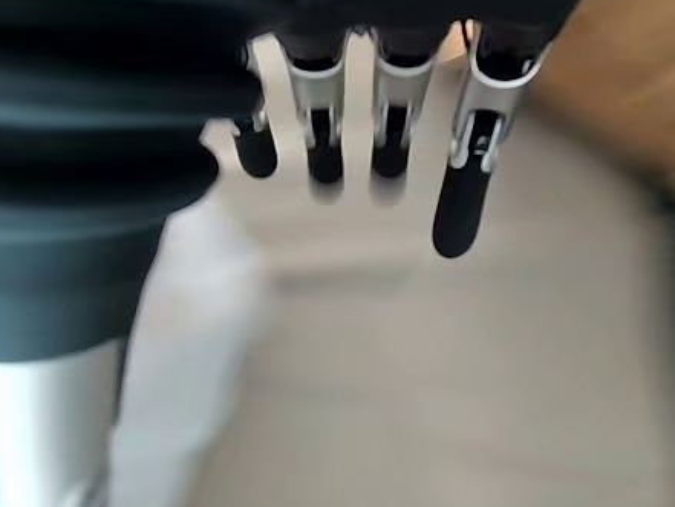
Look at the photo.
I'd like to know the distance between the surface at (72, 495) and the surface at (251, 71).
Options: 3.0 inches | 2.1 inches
3.0 inches
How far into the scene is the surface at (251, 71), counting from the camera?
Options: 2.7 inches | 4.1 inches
2.7 inches
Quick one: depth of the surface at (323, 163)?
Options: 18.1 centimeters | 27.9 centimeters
18.1 centimeters
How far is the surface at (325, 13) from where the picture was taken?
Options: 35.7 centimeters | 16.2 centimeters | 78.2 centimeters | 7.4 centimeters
7.4 centimeters
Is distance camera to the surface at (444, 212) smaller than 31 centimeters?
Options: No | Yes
Yes
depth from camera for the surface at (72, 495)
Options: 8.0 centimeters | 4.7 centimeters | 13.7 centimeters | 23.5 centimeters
8.0 centimeters
